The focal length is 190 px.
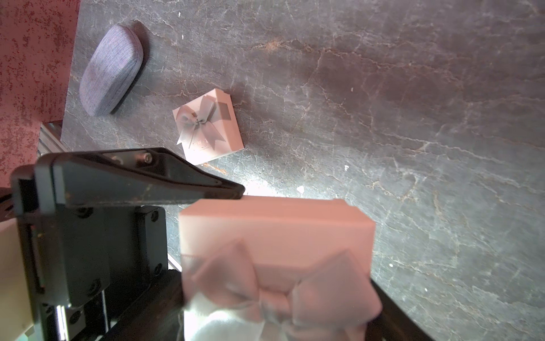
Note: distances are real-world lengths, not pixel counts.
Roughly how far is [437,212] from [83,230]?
11.09 inches

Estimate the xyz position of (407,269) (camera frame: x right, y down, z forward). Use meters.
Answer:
(0.152, 0.105, 0.210)

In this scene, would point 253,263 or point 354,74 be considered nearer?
point 253,263

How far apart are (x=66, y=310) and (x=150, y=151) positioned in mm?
88

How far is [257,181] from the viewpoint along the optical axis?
26.4 cm

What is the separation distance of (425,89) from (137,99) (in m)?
0.405

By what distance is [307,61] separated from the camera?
22.1 centimetres

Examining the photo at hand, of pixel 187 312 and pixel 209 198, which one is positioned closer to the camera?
pixel 187 312

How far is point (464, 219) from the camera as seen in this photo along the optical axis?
0.186m

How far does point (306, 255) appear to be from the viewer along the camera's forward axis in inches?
2.75

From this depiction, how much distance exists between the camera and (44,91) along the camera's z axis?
43.3cm

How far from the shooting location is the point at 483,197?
0.586 ft

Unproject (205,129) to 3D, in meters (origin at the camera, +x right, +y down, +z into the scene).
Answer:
(-0.079, -0.043, 0.238)

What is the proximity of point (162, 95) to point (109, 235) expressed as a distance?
0.256 meters

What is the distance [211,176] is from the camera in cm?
11.6

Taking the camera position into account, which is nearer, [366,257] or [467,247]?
[366,257]

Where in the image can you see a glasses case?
(111, 71)

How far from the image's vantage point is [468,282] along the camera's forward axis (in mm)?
191
